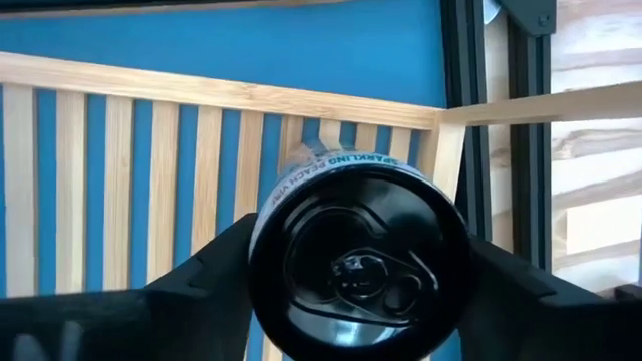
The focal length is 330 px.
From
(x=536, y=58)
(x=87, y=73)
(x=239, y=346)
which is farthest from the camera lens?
(x=536, y=58)

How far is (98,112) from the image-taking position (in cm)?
19.8

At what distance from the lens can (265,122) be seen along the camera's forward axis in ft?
0.713

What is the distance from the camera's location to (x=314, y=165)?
3.32 inches

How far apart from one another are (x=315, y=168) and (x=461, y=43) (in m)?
0.192

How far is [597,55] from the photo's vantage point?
0.797 ft

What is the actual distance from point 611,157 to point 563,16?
0.381 ft

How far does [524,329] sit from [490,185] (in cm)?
19.5

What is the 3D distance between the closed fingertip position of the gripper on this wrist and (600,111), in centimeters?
10.8

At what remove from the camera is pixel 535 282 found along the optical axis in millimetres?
70

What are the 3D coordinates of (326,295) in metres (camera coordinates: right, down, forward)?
(0.001, 0.028, 0.081)

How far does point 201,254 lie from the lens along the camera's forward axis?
0.072 metres

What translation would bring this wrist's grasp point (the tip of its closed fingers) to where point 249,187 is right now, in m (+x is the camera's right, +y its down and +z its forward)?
(-0.061, -0.015, 0.112)

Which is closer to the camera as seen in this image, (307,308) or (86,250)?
(307,308)

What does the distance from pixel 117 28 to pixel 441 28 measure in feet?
0.689

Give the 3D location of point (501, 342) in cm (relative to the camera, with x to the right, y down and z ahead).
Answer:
(4.1, 3.7, 7.5)

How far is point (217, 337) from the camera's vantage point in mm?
60

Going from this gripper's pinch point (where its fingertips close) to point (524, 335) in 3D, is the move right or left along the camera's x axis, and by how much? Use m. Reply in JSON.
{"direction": "right", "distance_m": 0.032}

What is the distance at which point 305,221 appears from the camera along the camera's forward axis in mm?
79

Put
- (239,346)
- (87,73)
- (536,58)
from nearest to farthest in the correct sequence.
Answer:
(239,346) < (87,73) < (536,58)

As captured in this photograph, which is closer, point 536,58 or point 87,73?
point 87,73

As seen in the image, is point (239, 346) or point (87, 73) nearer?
point (239, 346)

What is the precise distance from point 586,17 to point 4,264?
1.402 ft

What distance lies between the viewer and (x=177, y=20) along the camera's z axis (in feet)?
0.655

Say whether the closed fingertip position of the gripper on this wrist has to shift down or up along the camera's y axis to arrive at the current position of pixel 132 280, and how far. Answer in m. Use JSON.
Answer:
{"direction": "down", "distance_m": 0.047}

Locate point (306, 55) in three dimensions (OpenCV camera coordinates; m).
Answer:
(-0.011, -0.083, 0.215)
